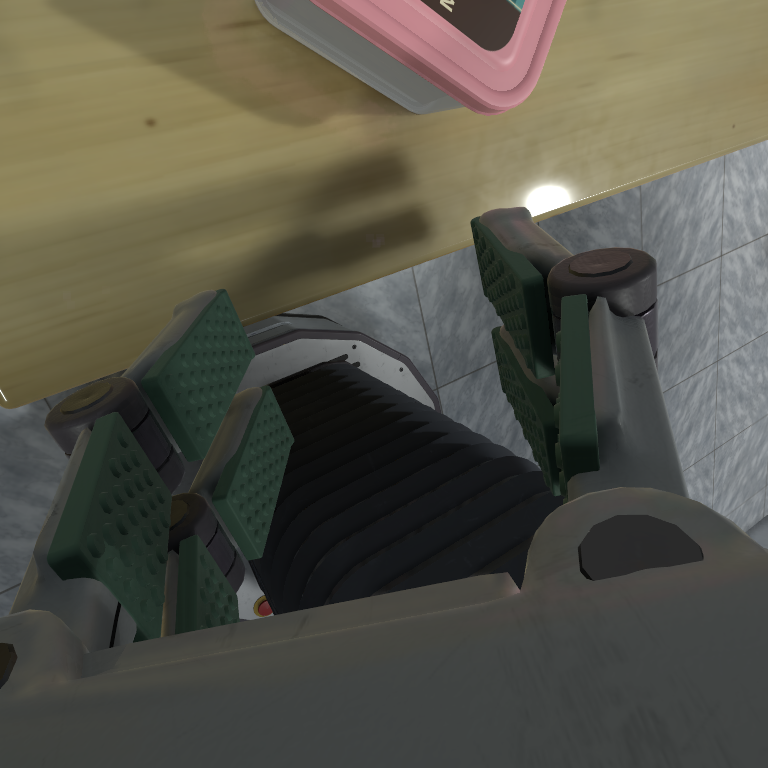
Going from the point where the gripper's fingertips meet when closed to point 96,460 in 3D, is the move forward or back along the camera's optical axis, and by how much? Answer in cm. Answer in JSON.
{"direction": "back", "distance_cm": 5.5}

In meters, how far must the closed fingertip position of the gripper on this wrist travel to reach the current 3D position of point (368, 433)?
0.539

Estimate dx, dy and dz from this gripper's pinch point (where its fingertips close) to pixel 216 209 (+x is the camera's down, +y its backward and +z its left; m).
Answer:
(-0.096, -0.170, 0.093)

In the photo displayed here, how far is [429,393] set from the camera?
103.6 cm

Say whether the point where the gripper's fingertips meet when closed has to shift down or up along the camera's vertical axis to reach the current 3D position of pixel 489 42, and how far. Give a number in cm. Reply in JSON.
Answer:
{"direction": "up", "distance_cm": 16.6}

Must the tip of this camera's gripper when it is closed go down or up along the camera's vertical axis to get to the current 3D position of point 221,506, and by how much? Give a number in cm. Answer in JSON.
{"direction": "down", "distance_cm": 3.0}

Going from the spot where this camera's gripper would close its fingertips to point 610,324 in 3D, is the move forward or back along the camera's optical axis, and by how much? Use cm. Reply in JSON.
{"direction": "back", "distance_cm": 5.9}

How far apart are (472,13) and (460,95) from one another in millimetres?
35

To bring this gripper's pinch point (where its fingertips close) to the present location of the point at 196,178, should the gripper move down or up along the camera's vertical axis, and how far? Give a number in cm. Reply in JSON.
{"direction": "up", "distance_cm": 11.0}

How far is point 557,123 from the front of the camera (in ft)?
1.300

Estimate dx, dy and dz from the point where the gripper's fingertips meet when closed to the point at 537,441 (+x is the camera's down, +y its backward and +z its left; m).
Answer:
(0.016, 0.017, -0.036)

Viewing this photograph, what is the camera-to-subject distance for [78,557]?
0.059 metres

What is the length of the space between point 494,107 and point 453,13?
0.155 ft

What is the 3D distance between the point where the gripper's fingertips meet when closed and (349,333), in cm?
79.8

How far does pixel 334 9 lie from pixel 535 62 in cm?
11.3

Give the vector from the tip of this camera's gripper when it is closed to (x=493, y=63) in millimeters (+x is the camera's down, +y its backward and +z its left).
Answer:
(-159, -137, -59)

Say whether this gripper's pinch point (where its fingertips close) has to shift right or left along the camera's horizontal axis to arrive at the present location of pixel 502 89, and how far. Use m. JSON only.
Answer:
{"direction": "right", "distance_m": 0.065}

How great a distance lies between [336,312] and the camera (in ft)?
3.860

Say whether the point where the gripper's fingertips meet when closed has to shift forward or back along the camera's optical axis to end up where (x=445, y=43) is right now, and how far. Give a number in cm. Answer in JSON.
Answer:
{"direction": "forward", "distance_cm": 12.3}

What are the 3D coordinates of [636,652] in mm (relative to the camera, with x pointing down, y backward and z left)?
(16, -30, -15)
